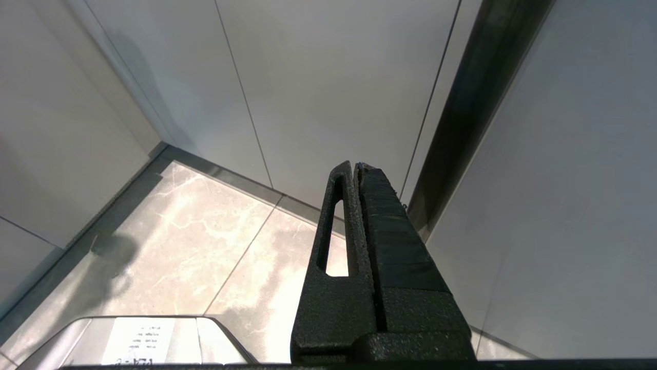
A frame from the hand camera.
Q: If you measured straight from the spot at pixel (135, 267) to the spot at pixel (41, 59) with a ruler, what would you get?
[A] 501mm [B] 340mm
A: [A] 501mm
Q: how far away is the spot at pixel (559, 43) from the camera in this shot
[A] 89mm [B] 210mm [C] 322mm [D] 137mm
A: [B] 210mm
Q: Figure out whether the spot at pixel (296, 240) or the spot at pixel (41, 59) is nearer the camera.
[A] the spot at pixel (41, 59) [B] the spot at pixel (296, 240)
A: [A] the spot at pixel (41, 59)
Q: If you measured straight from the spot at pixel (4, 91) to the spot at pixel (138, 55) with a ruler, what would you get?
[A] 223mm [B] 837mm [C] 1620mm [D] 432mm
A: [A] 223mm
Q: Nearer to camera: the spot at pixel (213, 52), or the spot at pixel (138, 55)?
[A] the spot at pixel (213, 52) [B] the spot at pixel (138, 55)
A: [A] the spot at pixel (213, 52)
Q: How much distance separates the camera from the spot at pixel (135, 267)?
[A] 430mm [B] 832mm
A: [B] 832mm
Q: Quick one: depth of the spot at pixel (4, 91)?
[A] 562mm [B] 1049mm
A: [A] 562mm
